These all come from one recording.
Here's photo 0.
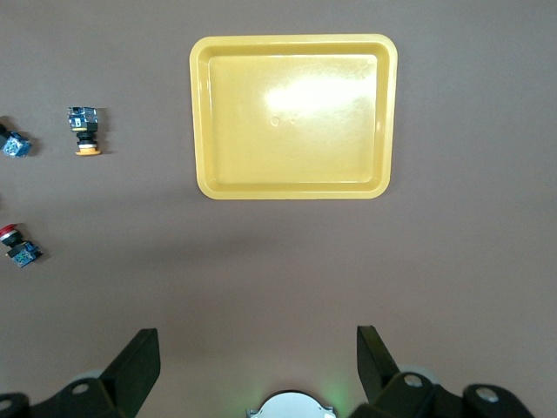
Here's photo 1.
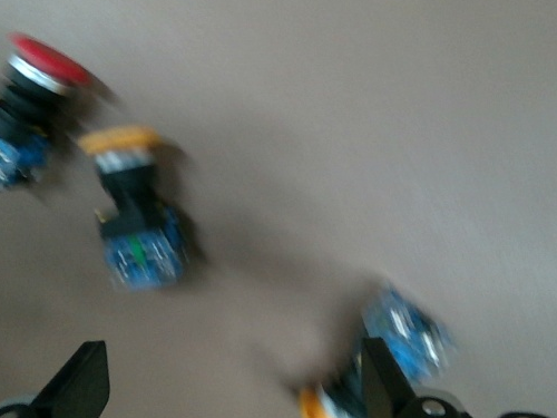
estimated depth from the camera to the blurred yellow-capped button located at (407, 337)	8 inches
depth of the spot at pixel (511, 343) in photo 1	9 inches
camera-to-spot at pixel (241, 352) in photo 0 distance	27 inches
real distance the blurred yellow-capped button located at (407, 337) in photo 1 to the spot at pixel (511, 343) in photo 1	3 inches
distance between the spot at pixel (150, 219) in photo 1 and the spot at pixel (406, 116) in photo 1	6 inches
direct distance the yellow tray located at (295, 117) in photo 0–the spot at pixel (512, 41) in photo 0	15 inches
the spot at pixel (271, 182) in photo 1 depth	9 inches
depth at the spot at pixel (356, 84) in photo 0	22 inches
